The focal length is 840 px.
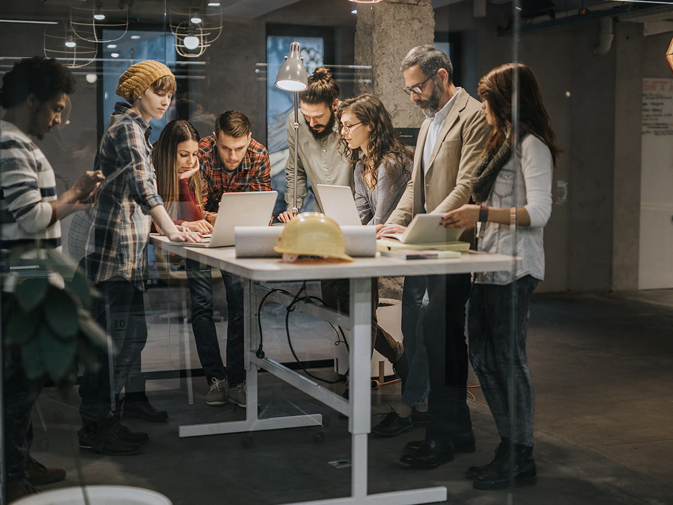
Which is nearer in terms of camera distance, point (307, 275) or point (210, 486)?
point (307, 275)

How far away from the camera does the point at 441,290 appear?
3244 mm

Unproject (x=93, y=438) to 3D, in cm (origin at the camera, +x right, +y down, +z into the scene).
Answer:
(-82, 63, 284)

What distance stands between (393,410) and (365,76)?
131 cm

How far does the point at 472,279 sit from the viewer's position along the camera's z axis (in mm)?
3071

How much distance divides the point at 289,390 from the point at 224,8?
175cm

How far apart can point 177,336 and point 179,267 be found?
1.01 ft

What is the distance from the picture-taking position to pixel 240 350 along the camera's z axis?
355 centimetres

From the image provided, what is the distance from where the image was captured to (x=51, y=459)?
261cm

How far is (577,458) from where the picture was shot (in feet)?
11.3

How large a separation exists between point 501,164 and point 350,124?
62 centimetres

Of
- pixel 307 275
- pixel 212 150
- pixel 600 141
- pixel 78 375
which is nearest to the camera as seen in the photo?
pixel 78 375

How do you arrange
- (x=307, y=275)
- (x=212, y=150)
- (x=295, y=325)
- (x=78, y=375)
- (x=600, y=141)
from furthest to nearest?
(x=600, y=141), (x=295, y=325), (x=212, y=150), (x=307, y=275), (x=78, y=375)

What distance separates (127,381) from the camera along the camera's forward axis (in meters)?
2.88

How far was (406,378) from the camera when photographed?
11.4 feet

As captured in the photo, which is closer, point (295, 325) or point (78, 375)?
point (78, 375)

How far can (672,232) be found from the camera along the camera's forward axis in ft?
16.4

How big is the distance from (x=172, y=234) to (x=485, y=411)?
1.32 m

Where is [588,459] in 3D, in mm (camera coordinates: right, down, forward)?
(1024, 839, 3429)

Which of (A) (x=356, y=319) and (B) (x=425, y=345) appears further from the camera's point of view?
(B) (x=425, y=345)

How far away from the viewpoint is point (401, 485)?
119 inches

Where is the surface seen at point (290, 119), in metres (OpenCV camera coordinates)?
(-0.17, -0.49, 3.10)

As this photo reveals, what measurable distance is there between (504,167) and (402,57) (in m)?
0.58
